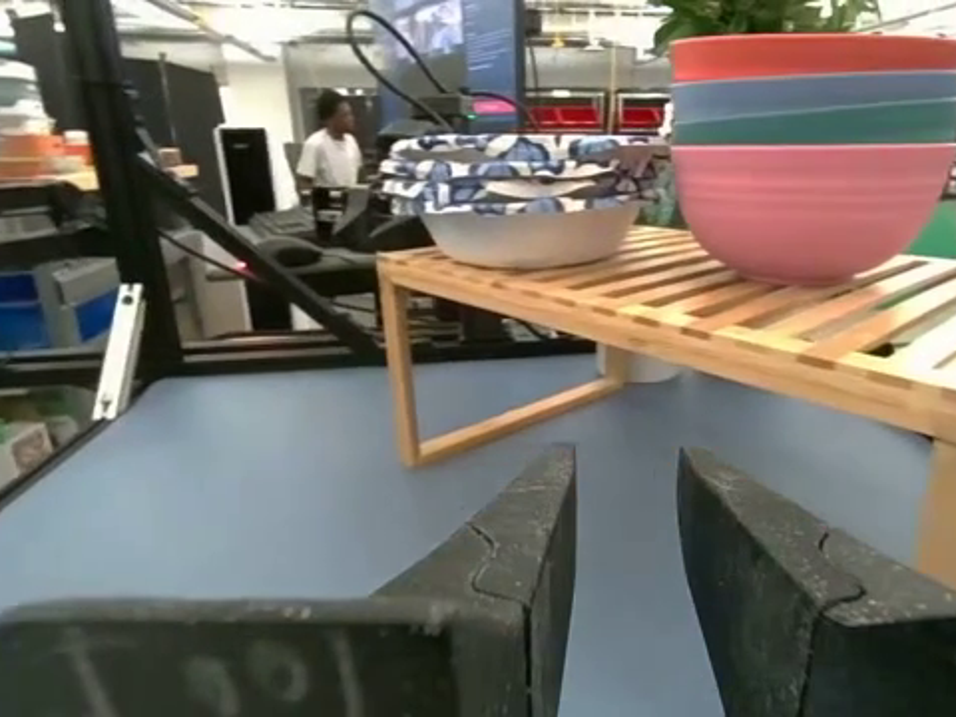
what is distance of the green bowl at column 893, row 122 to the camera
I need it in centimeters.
Approx. 28.3 centimeters.
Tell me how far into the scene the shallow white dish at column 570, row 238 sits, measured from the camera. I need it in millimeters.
Approx. 390 millimeters.
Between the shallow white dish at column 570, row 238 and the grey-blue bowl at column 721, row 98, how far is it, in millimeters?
Approx. 120 millimeters.
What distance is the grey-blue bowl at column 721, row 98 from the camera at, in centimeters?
Approx. 31.1 centimeters.
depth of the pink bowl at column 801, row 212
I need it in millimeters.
Approx. 309 millimeters.
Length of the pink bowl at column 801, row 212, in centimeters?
Approx. 12.1 centimeters.
